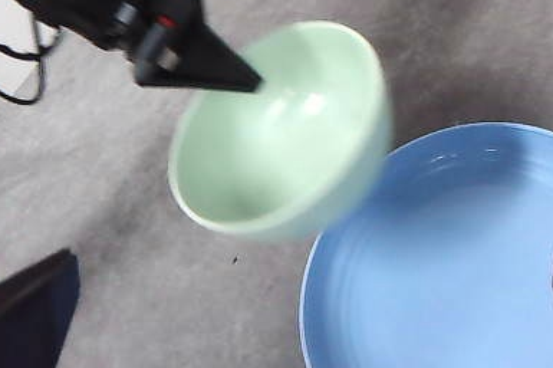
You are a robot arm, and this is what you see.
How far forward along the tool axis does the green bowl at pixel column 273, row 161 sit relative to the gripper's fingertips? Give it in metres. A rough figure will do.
About 0.28 m.
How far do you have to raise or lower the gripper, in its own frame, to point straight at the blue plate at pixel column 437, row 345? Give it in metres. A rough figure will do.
Go 0.17 m down.
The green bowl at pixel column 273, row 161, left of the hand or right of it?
Going by the photo, left.
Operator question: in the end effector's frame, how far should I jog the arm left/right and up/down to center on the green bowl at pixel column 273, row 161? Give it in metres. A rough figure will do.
Go 0.03 m left and 0.11 m down.
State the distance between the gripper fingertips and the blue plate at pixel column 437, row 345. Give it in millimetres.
That's about 259 mm.
